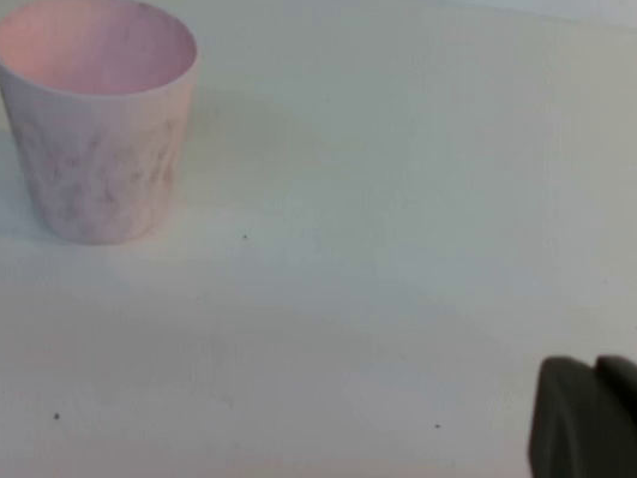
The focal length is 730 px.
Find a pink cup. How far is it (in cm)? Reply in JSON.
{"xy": [95, 70], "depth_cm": 32.5}
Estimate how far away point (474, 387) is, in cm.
30.3
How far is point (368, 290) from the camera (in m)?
0.332
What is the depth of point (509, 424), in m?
0.293
